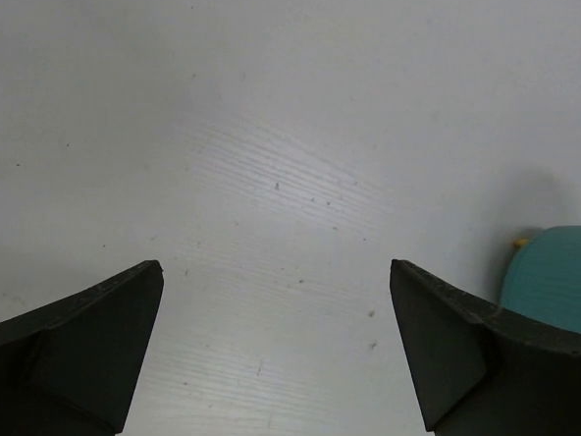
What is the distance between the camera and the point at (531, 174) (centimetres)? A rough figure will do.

The point at (531, 174) is at a depth of 38 centimetres.

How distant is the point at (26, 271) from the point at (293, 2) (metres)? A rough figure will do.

In the real scene, the point at (293, 2) and the point at (26, 271) are separated by 0.25 metres, point to point.

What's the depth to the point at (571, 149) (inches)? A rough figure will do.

Relative to the camera, the point at (571, 149) sits at a depth of 16 inches.

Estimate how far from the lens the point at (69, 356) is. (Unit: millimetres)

Along the camera's viewing axis, the point at (69, 356) is 88 millimetres out.

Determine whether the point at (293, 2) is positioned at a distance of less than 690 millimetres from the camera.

Yes

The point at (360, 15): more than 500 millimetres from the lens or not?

No

